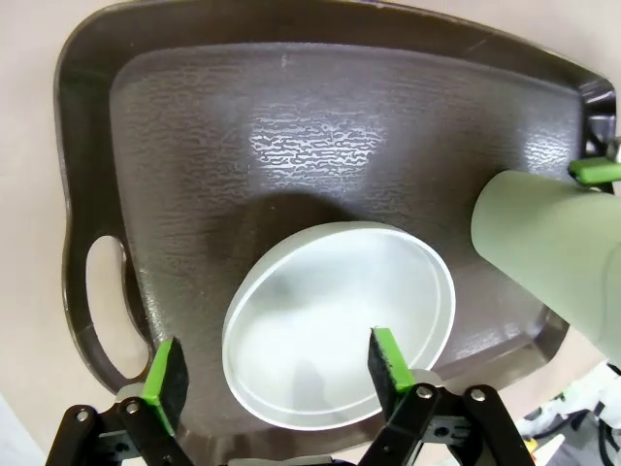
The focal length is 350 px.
How much distance lies between pixel (117, 250) and pixel (68, 132), point to point?
[A] 10.8 cm [B] 4.1 cm [C] 6.6 cm
Answer: [C] 6.6 cm
Which is at a greater distance from the camera, pixel (333, 134) or pixel (584, 111)?
[A] pixel (584, 111) [B] pixel (333, 134)
Answer: [A] pixel (584, 111)
What's the camera's distance to pixel (117, 250)?
[A] 16.4 cm [B] 10.5 cm
Answer: [A] 16.4 cm
Camera distance of pixel (68, 132)?
[A] 3.2 cm [B] 6.3 cm [C] 1.6 cm [D] 12.3 cm
Answer: [D] 12.3 cm
So how far away from us is pixel (362, 38) in this picture?
[A] 3.6 cm [B] 7.5 cm [C] 1.8 cm [D] 15.7 cm
Answer: [D] 15.7 cm
I'd like to know which is nearer the camera: pixel (382, 365) or pixel (317, 306).
[A] pixel (317, 306) [B] pixel (382, 365)
Answer: [B] pixel (382, 365)
What's the spatial distance between pixel (333, 134) and pixel (584, 111)?
[A] 9.1 cm [B] 38.9 cm [C] 24.0 cm [D] 14.8 cm
Answer: [C] 24.0 cm
How far from pixel (317, 306) is pixel (362, 38)?
[A] 10.2 cm [B] 14.6 cm
Answer: [B] 14.6 cm
